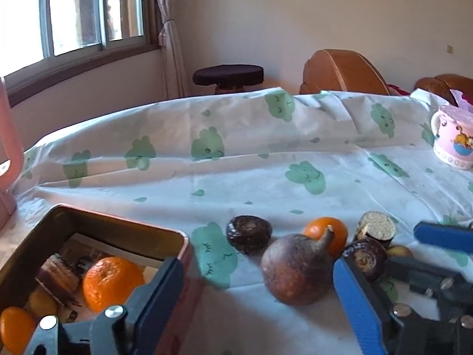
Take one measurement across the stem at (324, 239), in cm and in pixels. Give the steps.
Actual size ≈ 1.8 cm
Edges: (316, 252), (333, 228)
Size in pixels = √((333 − 316)² + (252 − 228)²) = 29 px
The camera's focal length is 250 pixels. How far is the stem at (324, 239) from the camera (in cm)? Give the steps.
Distance = focal length × actual size / size in pixels = 250 × 1.8 / 29 = 15.5 cm
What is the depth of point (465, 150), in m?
0.295
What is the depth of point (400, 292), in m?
0.161
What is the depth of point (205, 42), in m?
2.037
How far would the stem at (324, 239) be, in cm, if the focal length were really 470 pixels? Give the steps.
Distance = focal length × actual size / size in pixels = 470 × 1.8 / 29 = 29.2 cm
